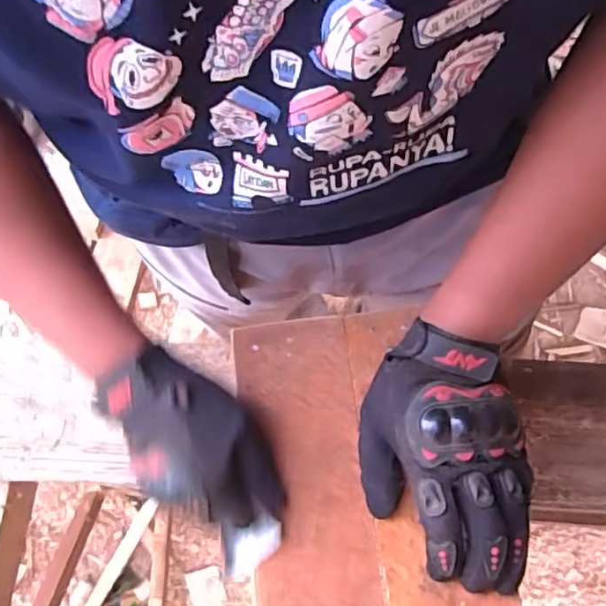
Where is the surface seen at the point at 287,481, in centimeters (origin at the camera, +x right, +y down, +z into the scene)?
(-1.2, 13.5, 46.0)

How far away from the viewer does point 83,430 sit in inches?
25.35

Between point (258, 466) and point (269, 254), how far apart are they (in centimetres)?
17.6

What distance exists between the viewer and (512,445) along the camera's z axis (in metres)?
0.44

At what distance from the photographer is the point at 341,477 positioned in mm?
464

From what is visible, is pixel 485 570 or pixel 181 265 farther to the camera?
pixel 181 265

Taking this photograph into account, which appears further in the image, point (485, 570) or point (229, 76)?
point (485, 570)

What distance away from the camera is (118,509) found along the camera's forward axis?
49.78 inches

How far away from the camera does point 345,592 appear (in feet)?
1.42

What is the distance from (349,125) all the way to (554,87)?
11.9 cm

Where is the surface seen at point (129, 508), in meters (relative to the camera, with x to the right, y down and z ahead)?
(-0.362, 0.429, 1.262)

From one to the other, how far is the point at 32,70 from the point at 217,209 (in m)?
0.14

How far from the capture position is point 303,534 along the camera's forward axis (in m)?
0.45

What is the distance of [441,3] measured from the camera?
25.2 cm

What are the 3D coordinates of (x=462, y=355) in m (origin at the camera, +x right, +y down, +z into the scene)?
(0.110, 0.038, 0.433)

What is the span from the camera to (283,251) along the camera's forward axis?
518 millimetres

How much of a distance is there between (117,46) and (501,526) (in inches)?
13.95

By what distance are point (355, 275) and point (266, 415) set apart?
0.16 metres

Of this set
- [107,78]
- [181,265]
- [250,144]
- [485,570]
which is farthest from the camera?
[181,265]

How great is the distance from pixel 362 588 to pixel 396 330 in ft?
0.65

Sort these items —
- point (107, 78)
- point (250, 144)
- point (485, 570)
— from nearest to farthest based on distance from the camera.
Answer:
point (107, 78) → point (250, 144) → point (485, 570)

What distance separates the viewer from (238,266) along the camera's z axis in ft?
1.77
